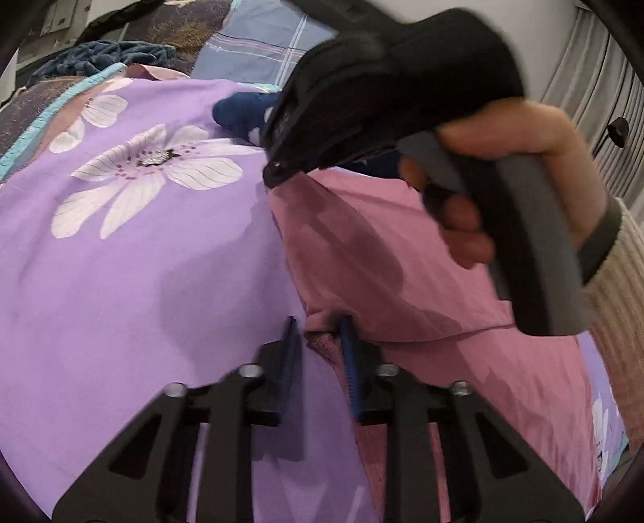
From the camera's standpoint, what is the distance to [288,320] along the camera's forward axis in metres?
0.122

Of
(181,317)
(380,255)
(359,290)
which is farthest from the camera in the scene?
(380,255)

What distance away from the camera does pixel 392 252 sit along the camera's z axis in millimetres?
181

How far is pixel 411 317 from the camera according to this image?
143 millimetres

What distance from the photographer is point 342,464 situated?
8.3 centimetres

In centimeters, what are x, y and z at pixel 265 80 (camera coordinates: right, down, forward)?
(-15.9, -53.0, 57.2)

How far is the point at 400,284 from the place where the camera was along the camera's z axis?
0.531 feet

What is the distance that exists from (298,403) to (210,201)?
15.2cm

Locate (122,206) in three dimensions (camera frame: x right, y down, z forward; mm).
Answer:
(-161, -45, 151)

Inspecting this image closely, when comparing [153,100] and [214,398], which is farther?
[153,100]

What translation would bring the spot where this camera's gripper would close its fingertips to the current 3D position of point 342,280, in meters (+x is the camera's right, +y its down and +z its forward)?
(0.013, -0.024, 0.016)

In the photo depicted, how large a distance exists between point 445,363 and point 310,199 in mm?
146

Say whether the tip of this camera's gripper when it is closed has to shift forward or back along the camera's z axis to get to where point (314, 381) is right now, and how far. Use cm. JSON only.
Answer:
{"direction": "back", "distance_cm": 2.2}

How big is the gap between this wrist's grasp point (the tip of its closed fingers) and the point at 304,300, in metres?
0.016

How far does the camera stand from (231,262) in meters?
0.142

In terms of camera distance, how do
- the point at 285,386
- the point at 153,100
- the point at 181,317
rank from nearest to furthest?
the point at 285,386 → the point at 181,317 → the point at 153,100

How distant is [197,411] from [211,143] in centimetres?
31.5

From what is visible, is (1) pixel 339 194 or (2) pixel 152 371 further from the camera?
(1) pixel 339 194

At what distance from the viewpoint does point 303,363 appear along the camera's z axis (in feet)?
0.371

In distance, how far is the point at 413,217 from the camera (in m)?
0.227

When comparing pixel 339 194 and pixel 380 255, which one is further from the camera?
pixel 339 194

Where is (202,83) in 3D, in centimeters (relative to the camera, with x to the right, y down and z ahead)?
(-24.0, -36.2, 36.5)

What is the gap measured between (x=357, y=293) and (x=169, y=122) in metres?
0.359

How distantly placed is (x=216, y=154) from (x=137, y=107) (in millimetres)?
248

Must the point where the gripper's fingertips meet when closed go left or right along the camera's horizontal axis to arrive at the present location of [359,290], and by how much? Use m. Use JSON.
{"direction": "right", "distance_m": 0.024}

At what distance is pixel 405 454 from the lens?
0.042 metres

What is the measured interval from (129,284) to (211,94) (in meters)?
0.423
